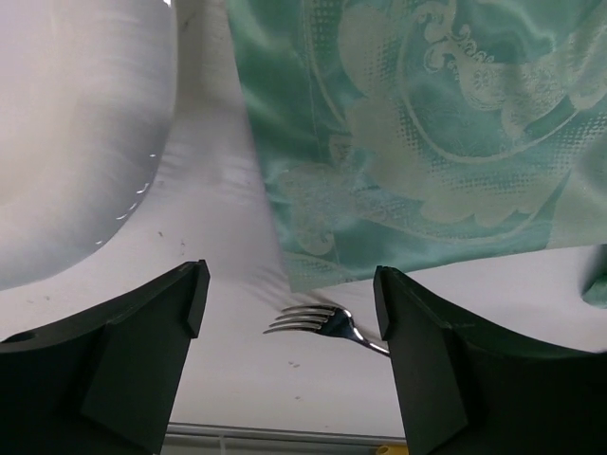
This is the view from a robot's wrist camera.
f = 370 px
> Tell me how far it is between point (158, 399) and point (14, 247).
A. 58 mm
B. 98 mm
B
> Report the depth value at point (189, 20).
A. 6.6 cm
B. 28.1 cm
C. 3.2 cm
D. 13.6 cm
D
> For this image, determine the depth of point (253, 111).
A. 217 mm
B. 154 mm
B
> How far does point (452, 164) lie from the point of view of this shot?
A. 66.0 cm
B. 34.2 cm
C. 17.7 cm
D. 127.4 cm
C
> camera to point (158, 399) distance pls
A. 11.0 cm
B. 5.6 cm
A
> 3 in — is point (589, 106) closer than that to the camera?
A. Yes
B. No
B
